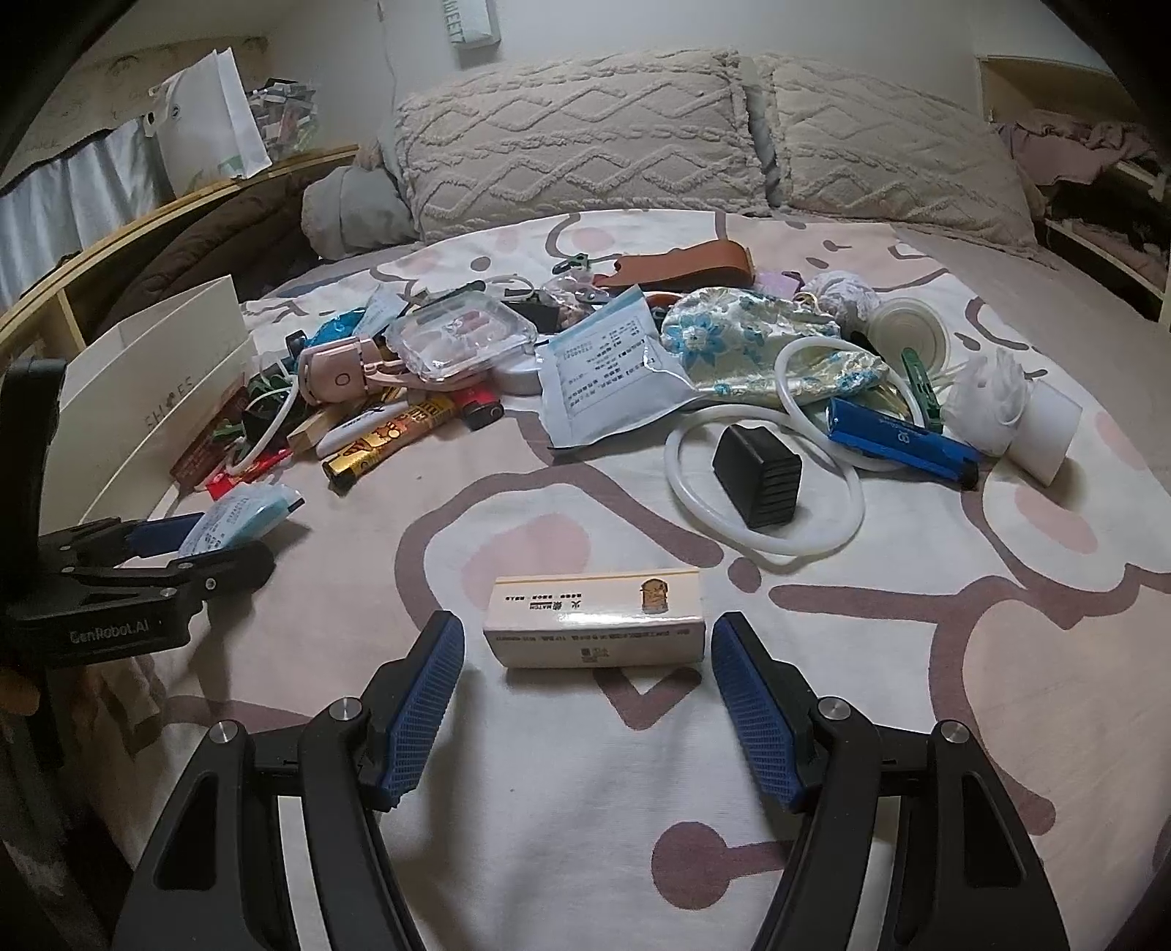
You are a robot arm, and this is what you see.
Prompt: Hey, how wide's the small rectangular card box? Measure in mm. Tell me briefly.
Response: For the small rectangular card box, the width is 25mm.

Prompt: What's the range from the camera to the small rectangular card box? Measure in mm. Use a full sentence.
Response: The small rectangular card box is at a depth of 104mm.

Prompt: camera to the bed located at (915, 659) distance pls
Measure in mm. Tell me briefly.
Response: The camera's distance to the bed comes out to 96mm.

